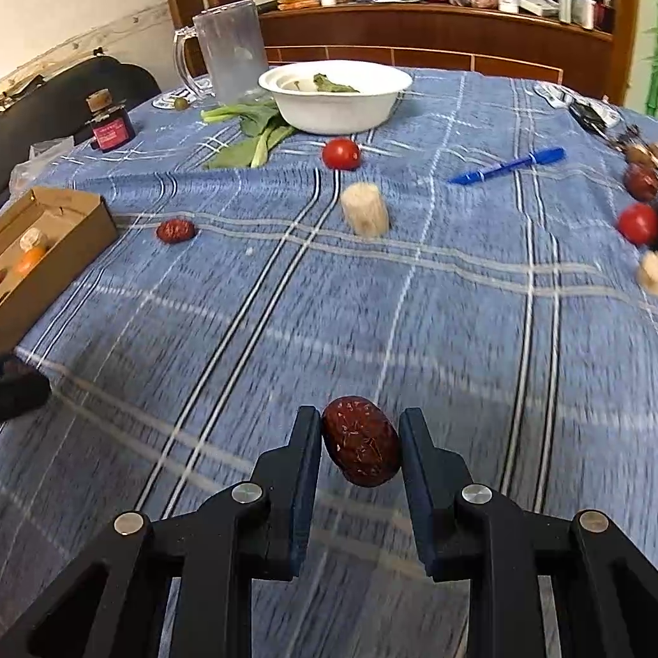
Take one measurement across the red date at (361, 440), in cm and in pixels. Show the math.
Real size ≈ 2.1 cm
Edges: (332, 460), (389, 421)
Apparent size = √((389 - 332)² + (460 - 421)²) = 69 px
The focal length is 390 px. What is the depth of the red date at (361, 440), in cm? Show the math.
Depth = focal length · real size / apparent size = 390 · 2.1 / 69 = 11.9 cm
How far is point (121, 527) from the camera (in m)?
0.06
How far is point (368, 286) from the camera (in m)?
0.22
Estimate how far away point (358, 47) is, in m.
0.82
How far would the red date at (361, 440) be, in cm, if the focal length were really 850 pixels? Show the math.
Depth = focal length · real size / apparent size = 850 · 2.1 / 69 = 25.9 cm
